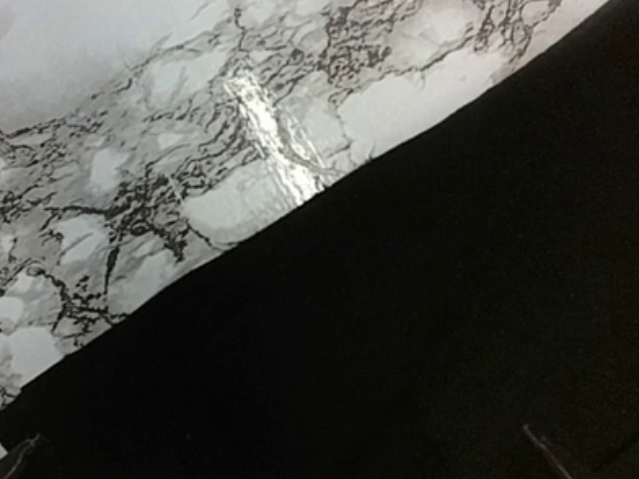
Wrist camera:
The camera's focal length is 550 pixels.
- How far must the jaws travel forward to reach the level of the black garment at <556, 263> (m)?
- About 0.082 metres.
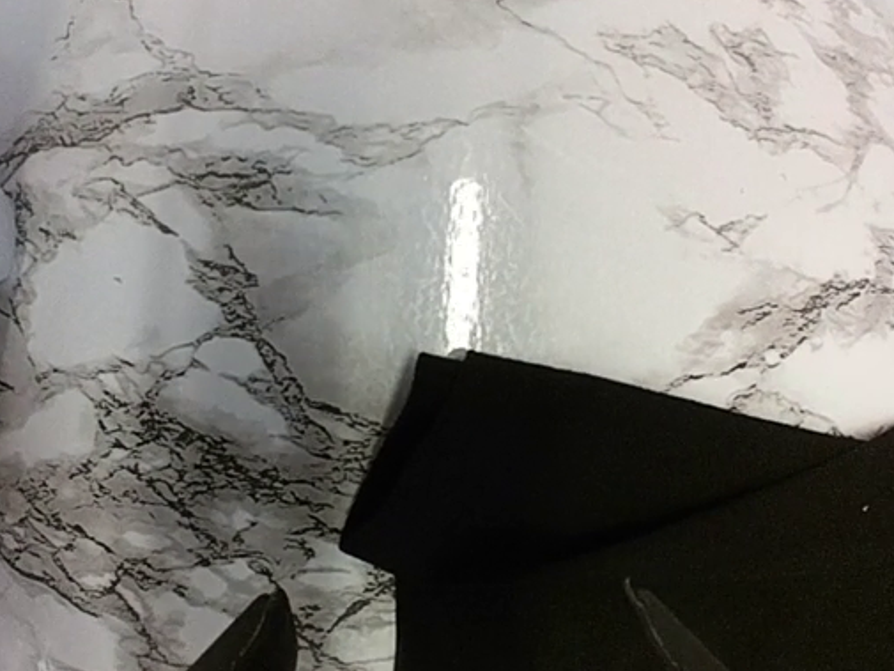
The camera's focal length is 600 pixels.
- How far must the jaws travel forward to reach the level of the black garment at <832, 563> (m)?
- About 0.052 metres.
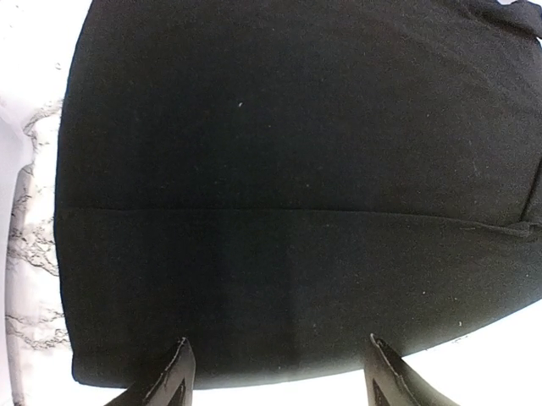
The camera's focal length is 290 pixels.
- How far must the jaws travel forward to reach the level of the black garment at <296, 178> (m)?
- About 0.137 metres.
